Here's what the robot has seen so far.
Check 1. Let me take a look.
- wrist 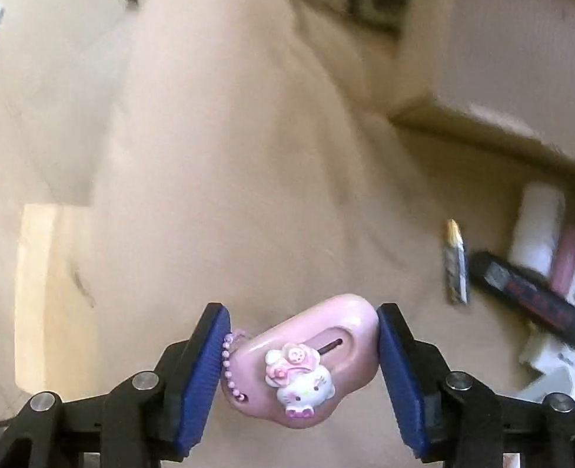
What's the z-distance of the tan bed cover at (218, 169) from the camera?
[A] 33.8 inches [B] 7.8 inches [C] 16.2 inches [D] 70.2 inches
B
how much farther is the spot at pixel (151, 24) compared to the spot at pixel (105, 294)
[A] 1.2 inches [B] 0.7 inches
A
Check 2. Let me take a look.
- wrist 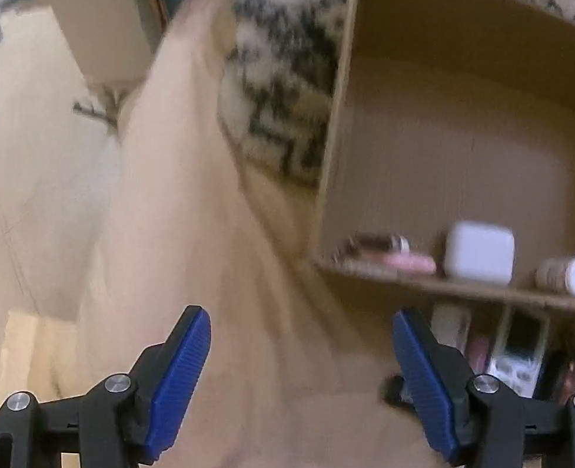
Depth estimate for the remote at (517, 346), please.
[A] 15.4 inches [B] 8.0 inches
B
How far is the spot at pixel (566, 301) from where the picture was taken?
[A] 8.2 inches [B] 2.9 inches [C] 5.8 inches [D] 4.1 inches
C
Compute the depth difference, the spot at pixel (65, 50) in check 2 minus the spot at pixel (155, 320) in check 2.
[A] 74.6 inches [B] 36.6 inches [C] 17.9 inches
B
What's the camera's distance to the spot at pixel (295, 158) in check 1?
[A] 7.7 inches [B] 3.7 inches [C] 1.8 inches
A
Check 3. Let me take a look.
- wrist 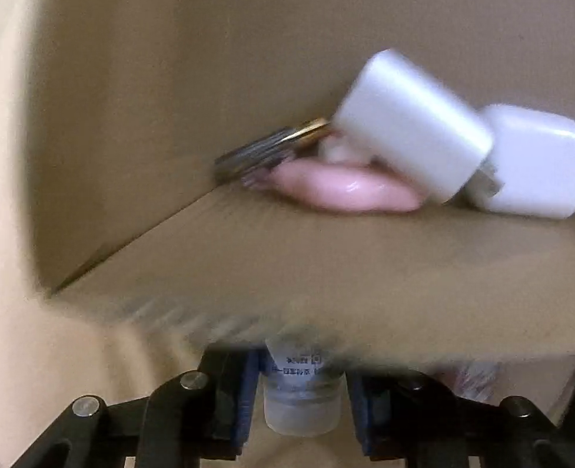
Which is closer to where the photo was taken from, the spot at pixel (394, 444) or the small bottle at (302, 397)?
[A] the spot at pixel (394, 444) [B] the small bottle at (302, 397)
A
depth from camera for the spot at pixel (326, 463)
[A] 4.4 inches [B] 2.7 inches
A
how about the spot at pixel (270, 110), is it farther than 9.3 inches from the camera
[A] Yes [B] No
B
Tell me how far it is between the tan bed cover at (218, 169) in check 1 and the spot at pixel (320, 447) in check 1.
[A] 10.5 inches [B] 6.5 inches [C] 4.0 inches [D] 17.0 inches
B
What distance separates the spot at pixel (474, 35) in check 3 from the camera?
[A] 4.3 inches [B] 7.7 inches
A
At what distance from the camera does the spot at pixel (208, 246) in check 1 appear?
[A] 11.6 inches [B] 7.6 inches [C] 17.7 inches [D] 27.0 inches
B
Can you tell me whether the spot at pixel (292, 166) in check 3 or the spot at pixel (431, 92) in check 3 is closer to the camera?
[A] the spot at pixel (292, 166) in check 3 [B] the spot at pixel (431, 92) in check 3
B
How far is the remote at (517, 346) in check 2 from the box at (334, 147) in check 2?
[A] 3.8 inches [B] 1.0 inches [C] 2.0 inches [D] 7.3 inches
D
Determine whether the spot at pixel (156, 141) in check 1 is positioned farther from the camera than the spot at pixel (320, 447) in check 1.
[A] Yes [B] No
A
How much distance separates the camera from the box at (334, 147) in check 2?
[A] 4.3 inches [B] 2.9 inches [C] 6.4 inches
C
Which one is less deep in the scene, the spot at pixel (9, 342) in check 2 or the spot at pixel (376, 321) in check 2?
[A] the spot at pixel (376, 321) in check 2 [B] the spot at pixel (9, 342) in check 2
A
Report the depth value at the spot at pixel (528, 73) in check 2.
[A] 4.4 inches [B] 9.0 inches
B
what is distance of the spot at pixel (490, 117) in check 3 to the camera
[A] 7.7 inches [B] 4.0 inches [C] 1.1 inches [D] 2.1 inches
B
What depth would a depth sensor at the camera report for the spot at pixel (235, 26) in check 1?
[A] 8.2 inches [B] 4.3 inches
A
